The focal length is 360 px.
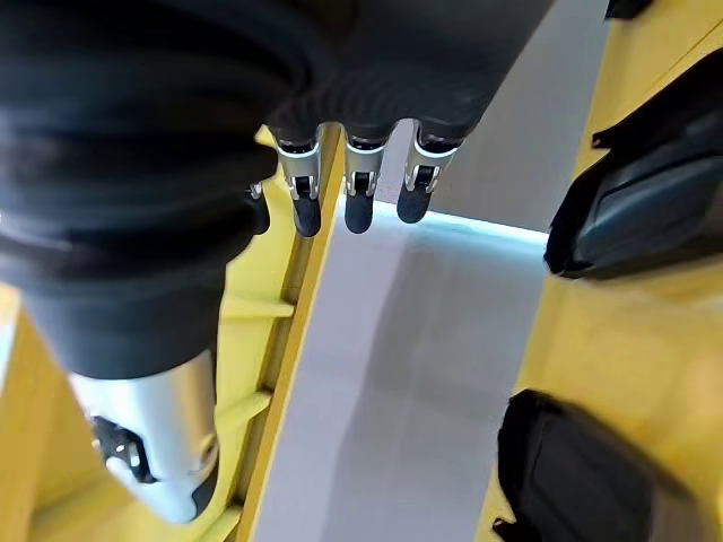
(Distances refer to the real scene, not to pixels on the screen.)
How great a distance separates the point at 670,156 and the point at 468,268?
1.643ft

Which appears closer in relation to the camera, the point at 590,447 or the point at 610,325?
the point at 590,447

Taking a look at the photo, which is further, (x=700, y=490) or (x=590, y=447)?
(x=590, y=447)

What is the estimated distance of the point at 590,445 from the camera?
0.254 metres

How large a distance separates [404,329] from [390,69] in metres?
0.734

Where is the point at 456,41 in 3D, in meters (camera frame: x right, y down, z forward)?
(0.020, -0.045, 0.065)

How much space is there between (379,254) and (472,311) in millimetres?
236

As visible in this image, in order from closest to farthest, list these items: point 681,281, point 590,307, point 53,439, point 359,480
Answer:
point 53,439 → point 681,281 → point 590,307 → point 359,480

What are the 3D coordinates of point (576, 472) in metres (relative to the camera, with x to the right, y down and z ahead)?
(0.173, 0.138, 0.267)

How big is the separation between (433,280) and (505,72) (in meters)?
0.722

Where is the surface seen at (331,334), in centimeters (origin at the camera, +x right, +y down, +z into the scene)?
(-2.9, 10.6, 81.1)

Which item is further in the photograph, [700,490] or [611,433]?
[611,433]

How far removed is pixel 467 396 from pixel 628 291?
0.502 m

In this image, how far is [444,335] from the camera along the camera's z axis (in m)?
0.765

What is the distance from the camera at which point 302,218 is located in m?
0.182

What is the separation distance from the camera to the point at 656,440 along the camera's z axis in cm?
22.6

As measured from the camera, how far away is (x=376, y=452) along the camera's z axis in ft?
2.531

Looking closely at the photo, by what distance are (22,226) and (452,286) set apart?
0.774 metres

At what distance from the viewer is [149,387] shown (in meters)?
0.061

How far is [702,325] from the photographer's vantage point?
21.7 cm

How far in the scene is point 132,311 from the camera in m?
0.053

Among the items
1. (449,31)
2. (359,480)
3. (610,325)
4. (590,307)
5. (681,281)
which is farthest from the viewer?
(359,480)

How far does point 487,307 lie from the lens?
2.474ft
